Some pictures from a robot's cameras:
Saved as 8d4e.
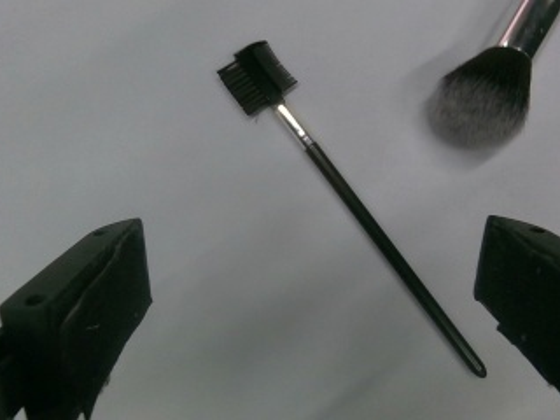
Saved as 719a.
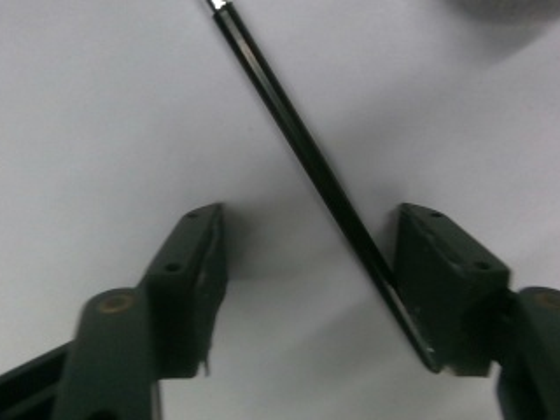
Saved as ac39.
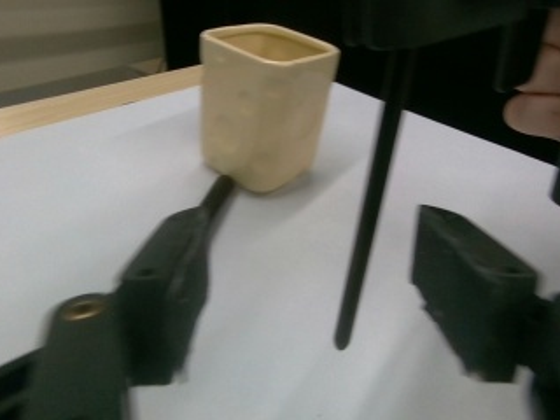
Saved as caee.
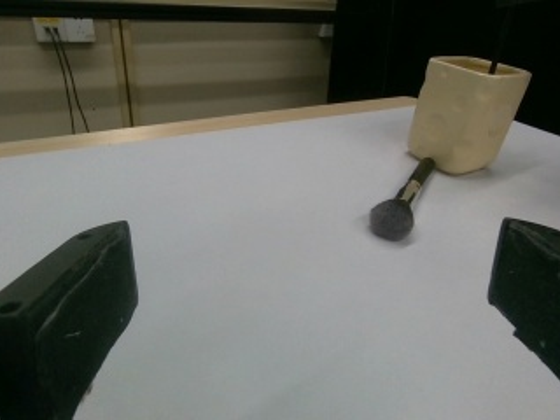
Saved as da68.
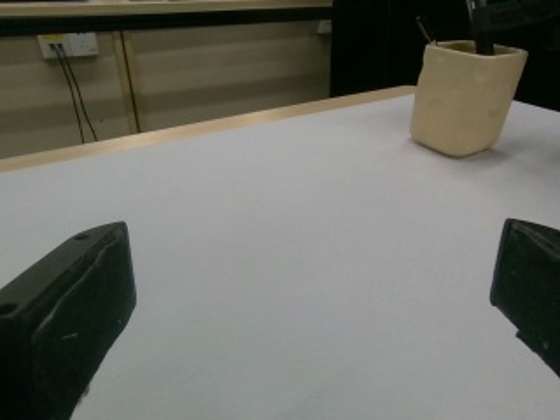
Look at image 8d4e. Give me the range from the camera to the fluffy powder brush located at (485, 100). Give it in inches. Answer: 5.4
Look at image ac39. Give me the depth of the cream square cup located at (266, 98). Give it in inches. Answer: 10.0
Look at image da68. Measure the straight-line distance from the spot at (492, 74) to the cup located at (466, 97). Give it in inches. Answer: 1.2
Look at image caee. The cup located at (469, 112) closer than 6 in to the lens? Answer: No.
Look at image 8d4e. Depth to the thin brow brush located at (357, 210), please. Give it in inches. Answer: 6.1
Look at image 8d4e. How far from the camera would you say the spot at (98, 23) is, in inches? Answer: 6.2
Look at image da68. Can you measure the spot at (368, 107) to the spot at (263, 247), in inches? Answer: 14.6
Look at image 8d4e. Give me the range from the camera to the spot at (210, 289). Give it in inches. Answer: 5.9
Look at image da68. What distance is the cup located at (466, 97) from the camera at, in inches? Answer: 15.2
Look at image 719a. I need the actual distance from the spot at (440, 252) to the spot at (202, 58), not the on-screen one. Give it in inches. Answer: 2.8
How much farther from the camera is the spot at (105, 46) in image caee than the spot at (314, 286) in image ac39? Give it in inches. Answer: 41.7
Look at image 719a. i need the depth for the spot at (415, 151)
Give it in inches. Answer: 3.9
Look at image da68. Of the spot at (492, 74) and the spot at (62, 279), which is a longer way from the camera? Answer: spot at (492, 74)
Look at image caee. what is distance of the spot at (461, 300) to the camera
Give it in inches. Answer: 10.0
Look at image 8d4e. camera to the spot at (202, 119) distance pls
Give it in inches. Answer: 6.1
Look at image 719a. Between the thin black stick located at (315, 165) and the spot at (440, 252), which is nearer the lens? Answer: spot at (440, 252)
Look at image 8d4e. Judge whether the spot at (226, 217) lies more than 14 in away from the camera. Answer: No.
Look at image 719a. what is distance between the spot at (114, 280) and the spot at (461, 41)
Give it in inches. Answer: 4.4
